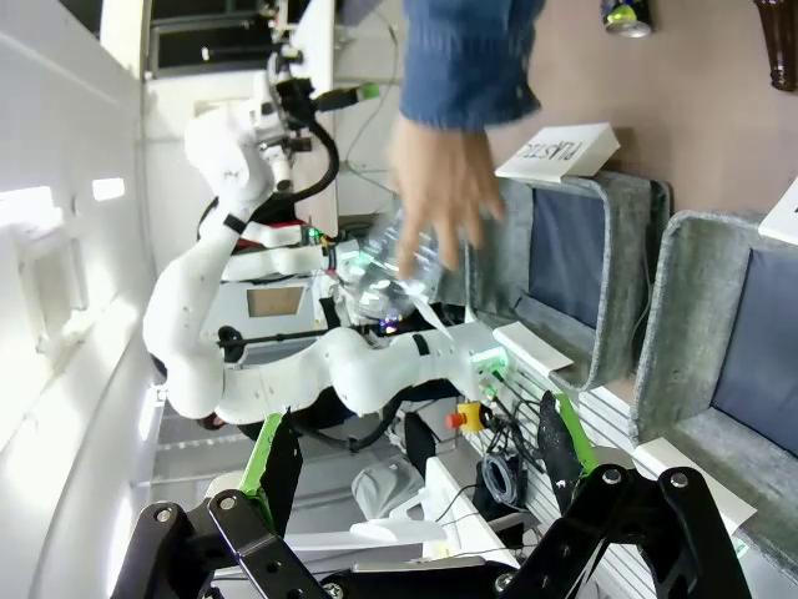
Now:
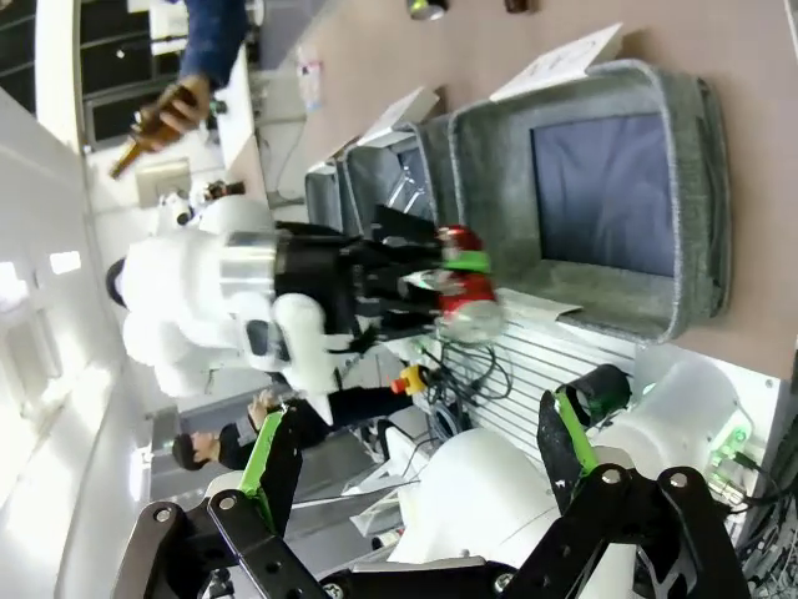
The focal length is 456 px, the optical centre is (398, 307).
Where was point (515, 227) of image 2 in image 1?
[694, 362]
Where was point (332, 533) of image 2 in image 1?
[337, 509]
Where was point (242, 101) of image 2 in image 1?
[323, 52]
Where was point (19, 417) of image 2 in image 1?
[34, 352]
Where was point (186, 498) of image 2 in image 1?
[194, 445]
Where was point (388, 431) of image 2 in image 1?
[430, 459]
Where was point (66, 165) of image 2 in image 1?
[124, 89]
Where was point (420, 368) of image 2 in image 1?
[483, 408]
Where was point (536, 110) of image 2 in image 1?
hidden
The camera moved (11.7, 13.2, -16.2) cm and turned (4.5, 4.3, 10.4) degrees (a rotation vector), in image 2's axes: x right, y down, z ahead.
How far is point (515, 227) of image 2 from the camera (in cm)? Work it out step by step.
Same point in image 1: (694, 362)
Lens distortion: too large to triangulate
Depth by eye ≈ 54.9 cm
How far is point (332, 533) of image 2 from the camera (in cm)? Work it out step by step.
Same point in image 1: (337, 509)
Lens distortion: too large to triangulate
Depth by eye ≈ 333.0 cm
